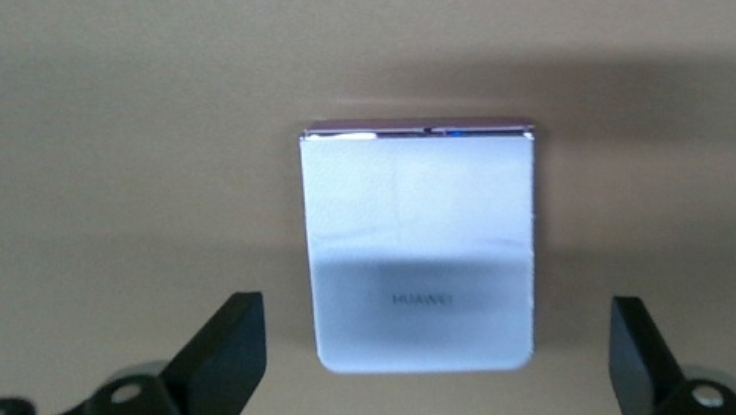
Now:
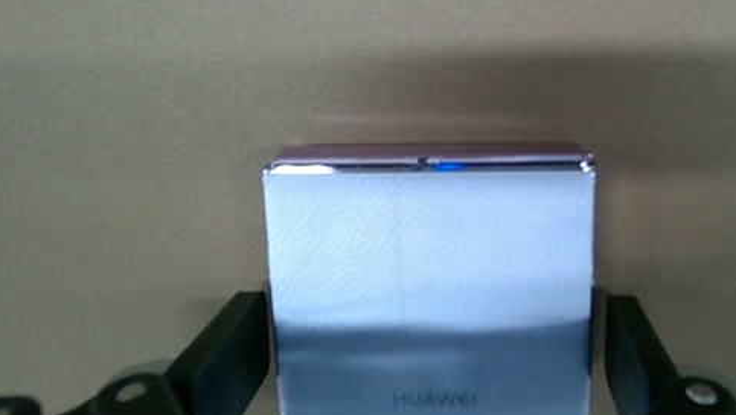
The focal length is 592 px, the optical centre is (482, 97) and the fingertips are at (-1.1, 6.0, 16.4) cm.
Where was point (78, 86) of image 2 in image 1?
[161, 73]
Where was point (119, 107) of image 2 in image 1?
[191, 89]
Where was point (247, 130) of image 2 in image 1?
[284, 107]
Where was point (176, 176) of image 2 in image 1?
[232, 140]
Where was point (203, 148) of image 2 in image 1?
[252, 120]
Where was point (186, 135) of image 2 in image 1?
[240, 109]
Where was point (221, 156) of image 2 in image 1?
[265, 126]
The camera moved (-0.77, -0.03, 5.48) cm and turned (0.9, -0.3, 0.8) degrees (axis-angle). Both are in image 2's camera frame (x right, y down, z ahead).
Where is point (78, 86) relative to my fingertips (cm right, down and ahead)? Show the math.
Match in image 1: (161, 73)
Lens distortion: small
With the camera's turn undone = (161, 73) rotated by (-0.9, 0.3, -0.8) degrees = (165, 87)
Parallax in x = 165 - 78 = 87 px
Pixels from centre = 165 - 482 = -317 px
Depth = (focal length × move right - pixels from centre × move ahead) / parallax = (592 × (-0.77) - (-317) × 5.48) / 87 = (-455.84 - (-1737.16)) / 87 = 1281.32 / 87 = 14.7 cm
Right of the camera ≈ -10.2 cm
Down from the camera ≈ -0.3 cm
Offset = (right, down, depth) - fingertips = (-10.2, -0.3, 14.7) - (-1.1, 6.0, 16.4) = (-9.1, -6.3, -1.7) cm
Would the fingertips close on that exact spot? no
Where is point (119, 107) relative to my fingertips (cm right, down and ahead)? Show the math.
Match in image 1: (191, 89)
Lens distortion: small
With the camera's turn undone = (191, 89) rotated by (-0.9, 0.3, -0.8) degrees = (195, 102)
Parallax in x = 195 - 119 = 76 px
Pixels from centre = 195 - 482 = -287 px
Depth = (focal length × move right - pixels from centre × move ahead) / parallax = (592 × (-0.77) - (-287) × 5.48) / 76 = (-455.84 - (-1572.76)) / 76 = 1116.92 / 76 = 14.7 cm
Right of the camera = (x - centre x) × depth / focal length = (119 - 482) × 14.7 / 592 = -9.0 cm
Down from the camera = (y - centre y) × depth / focal length = (107 - 97) × 14.7 / 592 = 0.2 cm
Offset = (right, down, depth) - fingertips = (-9.0, 0.2, 14.7) - (-1.1, 6.0, 16.4) = (-7.9, -5.8, -1.7) cm
Would the fingertips close on that exact spot? no
